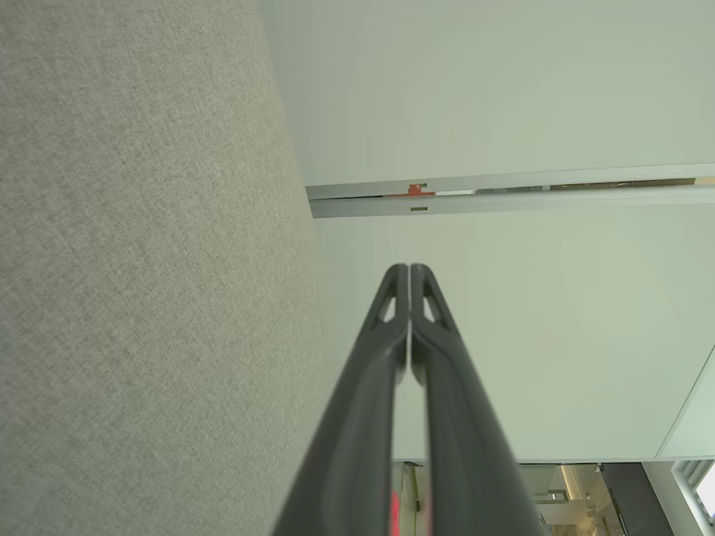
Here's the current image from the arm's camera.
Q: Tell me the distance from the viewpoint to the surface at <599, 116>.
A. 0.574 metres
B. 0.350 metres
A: A
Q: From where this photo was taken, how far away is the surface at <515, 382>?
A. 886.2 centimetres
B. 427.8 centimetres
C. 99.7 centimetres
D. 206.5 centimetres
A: C
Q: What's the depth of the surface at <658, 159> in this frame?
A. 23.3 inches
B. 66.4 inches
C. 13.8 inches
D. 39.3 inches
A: A
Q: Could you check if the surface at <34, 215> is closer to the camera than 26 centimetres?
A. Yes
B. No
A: A
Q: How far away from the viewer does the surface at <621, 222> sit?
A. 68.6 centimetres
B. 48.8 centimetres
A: A
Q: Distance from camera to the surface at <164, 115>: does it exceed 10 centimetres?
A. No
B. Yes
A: B
